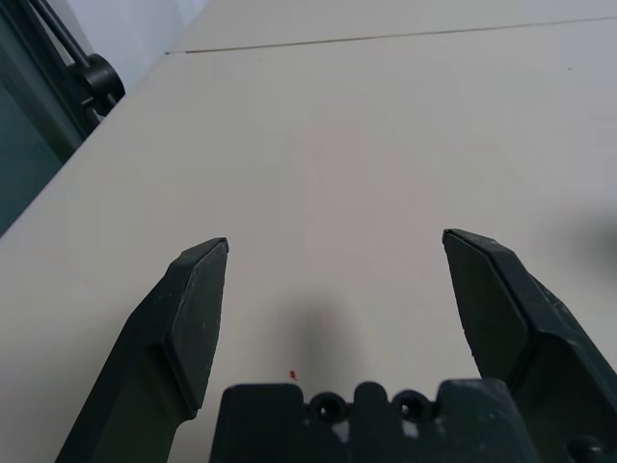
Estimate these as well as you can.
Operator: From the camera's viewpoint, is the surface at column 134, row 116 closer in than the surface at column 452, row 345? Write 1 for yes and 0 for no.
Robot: 0
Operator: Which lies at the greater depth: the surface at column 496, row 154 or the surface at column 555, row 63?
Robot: surface at column 555, row 63
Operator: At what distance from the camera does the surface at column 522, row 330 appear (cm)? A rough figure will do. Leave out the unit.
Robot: 8
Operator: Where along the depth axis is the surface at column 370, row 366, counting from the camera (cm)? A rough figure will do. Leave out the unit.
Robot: 17
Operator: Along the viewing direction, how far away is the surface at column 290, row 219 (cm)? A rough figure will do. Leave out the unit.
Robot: 23
